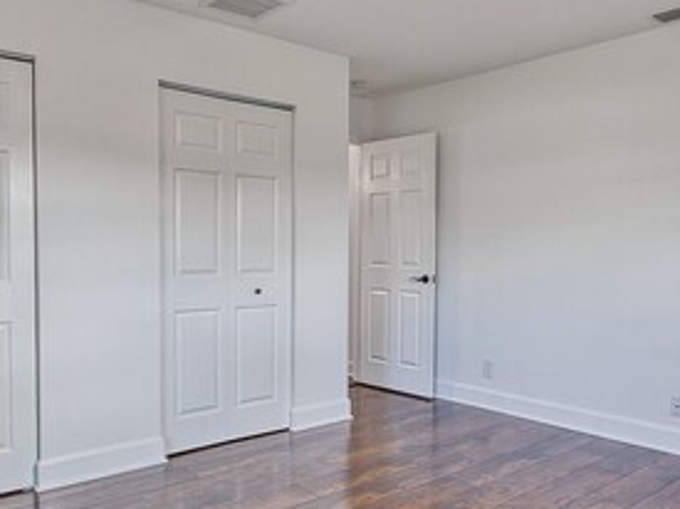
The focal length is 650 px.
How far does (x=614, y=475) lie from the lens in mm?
3451

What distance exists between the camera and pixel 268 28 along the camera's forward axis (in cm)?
393

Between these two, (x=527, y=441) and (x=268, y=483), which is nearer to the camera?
(x=268, y=483)

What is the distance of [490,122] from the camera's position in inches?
191

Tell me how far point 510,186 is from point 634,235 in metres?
0.96

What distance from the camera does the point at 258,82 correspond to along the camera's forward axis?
13.2ft

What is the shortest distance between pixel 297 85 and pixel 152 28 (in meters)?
1.01

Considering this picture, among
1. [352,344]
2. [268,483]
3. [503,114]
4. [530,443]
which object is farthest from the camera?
[352,344]

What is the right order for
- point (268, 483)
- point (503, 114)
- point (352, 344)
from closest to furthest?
point (268, 483) → point (503, 114) → point (352, 344)

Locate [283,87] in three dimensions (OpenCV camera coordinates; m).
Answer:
(-0.36, -1.05, 4.16)

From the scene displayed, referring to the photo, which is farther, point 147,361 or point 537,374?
point 537,374

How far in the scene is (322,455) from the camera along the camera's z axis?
376cm

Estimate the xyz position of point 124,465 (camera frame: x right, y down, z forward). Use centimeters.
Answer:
(-115, 114, 346)

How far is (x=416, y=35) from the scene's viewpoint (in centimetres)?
406

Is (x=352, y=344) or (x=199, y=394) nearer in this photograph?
(x=199, y=394)

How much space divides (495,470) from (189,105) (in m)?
2.69

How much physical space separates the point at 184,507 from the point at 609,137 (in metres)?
3.33

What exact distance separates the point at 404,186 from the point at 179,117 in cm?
209

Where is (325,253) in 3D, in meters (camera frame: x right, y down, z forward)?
(-0.10, 0.00, 4.43)

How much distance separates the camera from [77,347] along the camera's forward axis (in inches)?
131

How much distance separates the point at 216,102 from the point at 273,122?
0.41 m

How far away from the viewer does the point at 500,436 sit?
163 inches

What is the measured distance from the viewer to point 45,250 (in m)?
3.22
